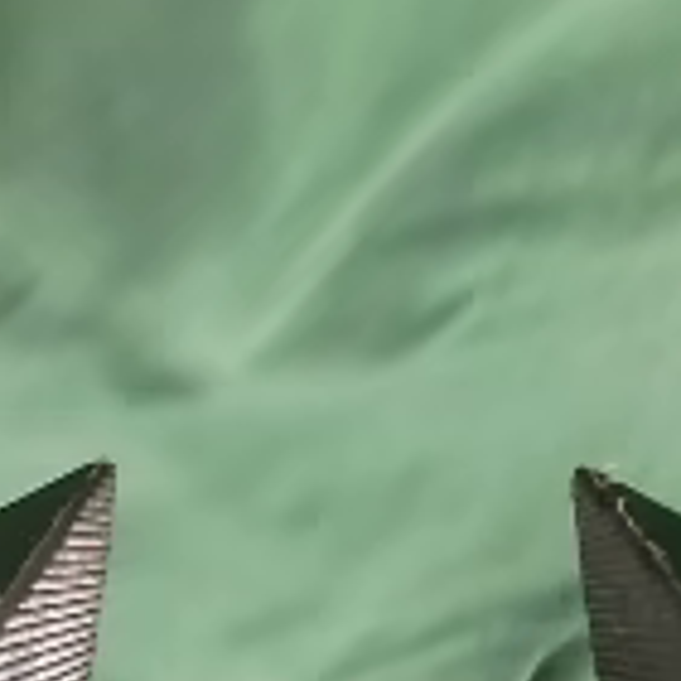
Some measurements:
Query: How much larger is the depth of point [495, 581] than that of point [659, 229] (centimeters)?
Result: 8.3 centimeters more distance.
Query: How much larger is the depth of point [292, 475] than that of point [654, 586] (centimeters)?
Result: 16.5 centimeters more distance.
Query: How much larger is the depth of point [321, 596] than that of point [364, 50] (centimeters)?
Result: 11.5 centimeters more distance.
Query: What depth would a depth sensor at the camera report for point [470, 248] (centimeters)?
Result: That's 22.5 centimeters.
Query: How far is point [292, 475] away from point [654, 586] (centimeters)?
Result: Just about 16.9 centimeters.
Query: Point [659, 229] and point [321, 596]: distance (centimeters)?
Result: Estimated: 12.8 centimeters.
